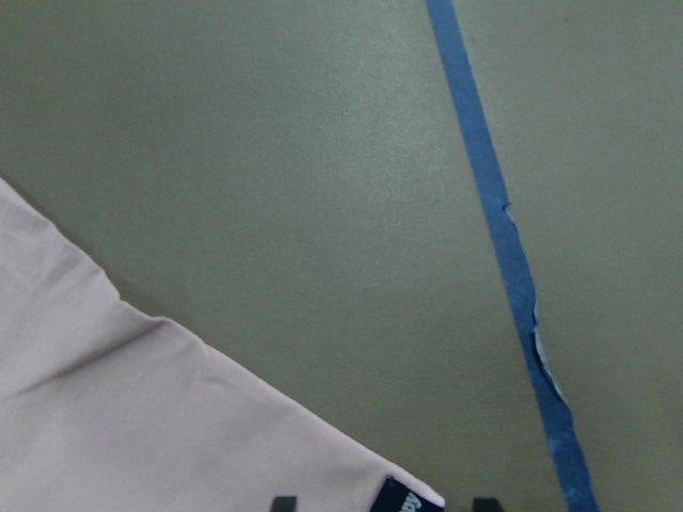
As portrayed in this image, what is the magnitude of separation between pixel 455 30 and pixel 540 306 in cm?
11.3

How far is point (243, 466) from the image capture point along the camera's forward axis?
0.166m

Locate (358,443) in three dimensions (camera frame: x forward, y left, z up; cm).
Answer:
(16.5, -0.5, -6.3)

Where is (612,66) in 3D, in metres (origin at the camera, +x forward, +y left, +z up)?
(0.190, -0.104, 0.073)

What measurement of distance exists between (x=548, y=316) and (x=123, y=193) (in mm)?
162

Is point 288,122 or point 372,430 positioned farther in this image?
point 288,122

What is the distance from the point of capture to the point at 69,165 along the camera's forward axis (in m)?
0.192

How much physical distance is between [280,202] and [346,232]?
0.027 metres

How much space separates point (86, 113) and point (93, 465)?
13.2cm

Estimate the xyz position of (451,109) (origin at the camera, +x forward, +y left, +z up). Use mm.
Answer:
(189, -42, 56)

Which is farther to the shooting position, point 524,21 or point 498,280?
point 524,21

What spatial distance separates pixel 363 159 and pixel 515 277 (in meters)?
0.070

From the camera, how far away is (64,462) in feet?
0.542

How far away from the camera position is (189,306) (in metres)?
0.178

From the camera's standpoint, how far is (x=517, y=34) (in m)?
0.195

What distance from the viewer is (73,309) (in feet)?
0.585

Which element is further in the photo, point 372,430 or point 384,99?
point 384,99

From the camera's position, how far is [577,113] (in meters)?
0.186

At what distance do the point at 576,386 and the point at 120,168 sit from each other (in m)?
0.184

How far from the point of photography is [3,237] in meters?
0.186

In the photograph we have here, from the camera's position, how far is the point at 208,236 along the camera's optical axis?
0.601 ft
